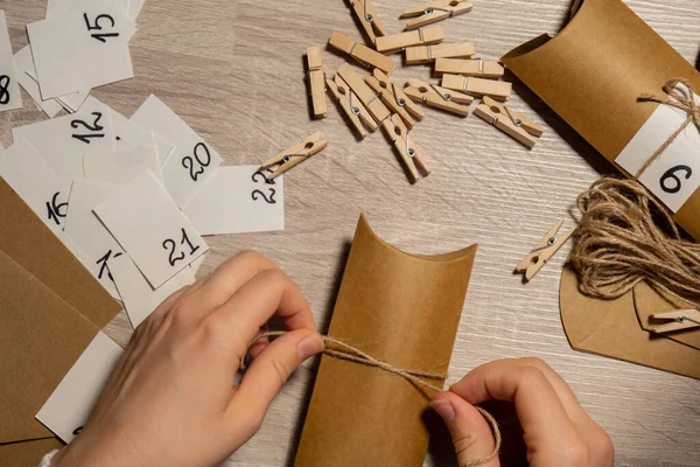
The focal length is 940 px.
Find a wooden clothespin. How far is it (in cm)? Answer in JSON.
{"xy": [438, 97], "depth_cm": 48.8}
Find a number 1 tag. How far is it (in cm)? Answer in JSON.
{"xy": [671, 162], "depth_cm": 46.3}
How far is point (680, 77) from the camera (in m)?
0.466
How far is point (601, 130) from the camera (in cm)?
47.2
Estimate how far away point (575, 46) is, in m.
0.467
